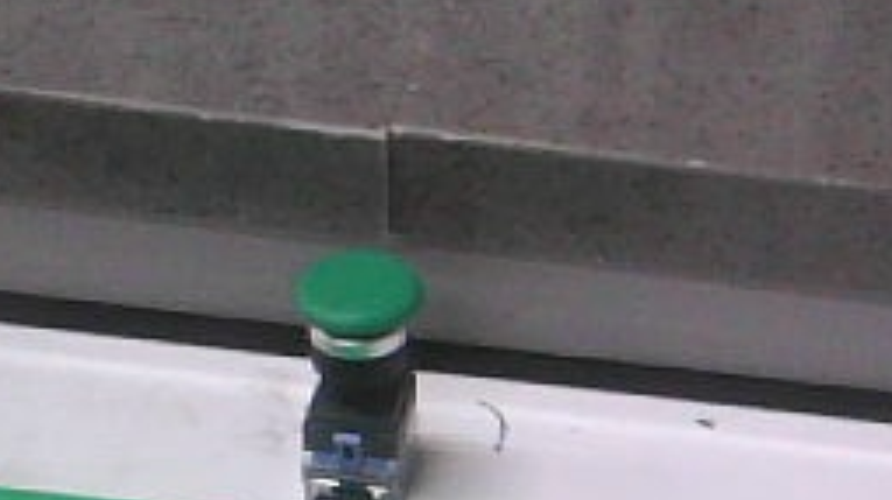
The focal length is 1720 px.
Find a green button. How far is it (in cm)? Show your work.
Location: (365, 291)
Edge pixels: (299, 295), (421, 295)
Size in the image = 421 - 299 = 122 px
Actual size: about 3.5 cm
Depth = focal length * actual size / size in the image = 1720 * 3.5 / 122 = 49.3 cm
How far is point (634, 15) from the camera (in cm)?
61.4
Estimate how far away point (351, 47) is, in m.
0.577
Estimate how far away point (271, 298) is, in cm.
59.1
